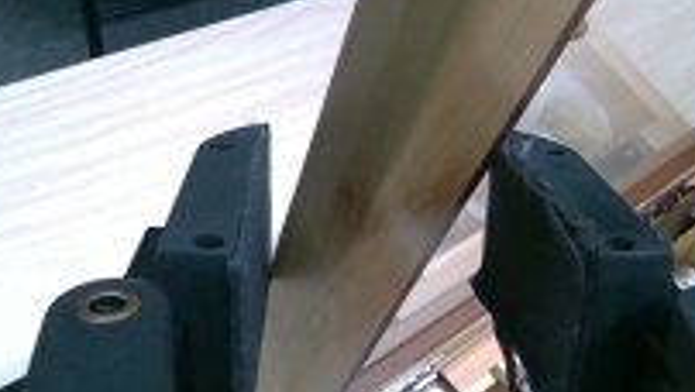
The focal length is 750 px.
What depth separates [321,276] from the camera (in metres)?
0.099

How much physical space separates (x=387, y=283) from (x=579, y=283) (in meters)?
0.033

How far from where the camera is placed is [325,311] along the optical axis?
0.102 meters

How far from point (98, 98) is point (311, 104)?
0.107m

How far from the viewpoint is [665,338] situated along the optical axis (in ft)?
0.245

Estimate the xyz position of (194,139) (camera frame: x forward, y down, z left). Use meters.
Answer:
(0.357, -0.028, 0.074)

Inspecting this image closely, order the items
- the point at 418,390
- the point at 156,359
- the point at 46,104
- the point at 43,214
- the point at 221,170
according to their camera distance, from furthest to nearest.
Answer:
the point at 46,104, the point at 43,214, the point at 418,390, the point at 221,170, the point at 156,359

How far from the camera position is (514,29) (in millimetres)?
74

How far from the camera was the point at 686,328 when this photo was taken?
0.227 ft

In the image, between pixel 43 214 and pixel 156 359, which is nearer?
pixel 156 359

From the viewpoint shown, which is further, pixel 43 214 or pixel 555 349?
pixel 43 214

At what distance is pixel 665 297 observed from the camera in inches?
2.99

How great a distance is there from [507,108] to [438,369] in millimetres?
137

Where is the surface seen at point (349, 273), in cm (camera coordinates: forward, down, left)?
(9.6, 1.0, 0.0)

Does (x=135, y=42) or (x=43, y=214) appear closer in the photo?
(x=43, y=214)

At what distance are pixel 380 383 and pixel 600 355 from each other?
12.5cm

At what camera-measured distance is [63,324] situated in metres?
0.067

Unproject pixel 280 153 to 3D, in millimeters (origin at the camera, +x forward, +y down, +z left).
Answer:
(359, -21, 33)

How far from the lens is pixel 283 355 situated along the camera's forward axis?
12.3 cm

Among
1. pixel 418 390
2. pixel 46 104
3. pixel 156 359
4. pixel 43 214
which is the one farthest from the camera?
pixel 46 104

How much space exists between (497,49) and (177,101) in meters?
0.315

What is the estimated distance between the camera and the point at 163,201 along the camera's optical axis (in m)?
0.327
